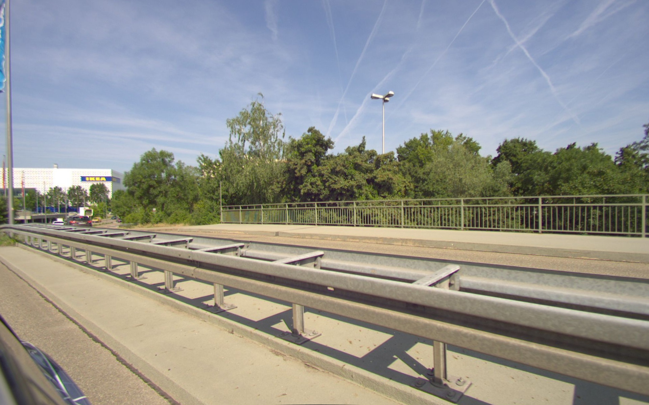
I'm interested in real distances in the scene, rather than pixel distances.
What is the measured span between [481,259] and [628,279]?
2.67 m

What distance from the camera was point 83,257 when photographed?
8.60 metres

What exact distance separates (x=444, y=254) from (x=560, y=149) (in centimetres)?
4073

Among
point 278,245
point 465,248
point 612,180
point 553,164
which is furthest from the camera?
point 553,164

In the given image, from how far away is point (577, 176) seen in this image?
34.0 meters

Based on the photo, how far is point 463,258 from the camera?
803 cm

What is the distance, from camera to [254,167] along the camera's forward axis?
20.6m

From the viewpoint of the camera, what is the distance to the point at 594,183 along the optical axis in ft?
94.2

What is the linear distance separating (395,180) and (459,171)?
932 inches

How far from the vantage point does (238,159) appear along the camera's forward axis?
22.6 meters

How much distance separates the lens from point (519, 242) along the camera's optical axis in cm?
921

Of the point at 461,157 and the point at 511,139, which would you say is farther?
the point at 511,139

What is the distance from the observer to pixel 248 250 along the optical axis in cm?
1042

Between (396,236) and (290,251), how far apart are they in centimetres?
378

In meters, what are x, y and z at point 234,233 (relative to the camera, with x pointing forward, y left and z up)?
(17.33, 4.39, -1.62)

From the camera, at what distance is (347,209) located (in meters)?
17.0

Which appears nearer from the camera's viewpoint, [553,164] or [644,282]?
[644,282]

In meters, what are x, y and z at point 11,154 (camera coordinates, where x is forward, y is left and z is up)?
(15.44, 14.10, 2.08)

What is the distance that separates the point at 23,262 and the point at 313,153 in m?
13.4

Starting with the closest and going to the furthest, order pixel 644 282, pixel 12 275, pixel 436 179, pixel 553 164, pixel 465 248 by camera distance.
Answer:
pixel 644 282, pixel 12 275, pixel 465 248, pixel 436 179, pixel 553 164

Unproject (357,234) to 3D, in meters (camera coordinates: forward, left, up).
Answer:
(12.91, -1.46, -1.23)

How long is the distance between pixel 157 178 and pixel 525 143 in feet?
172

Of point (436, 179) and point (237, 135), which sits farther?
point (436, 179)
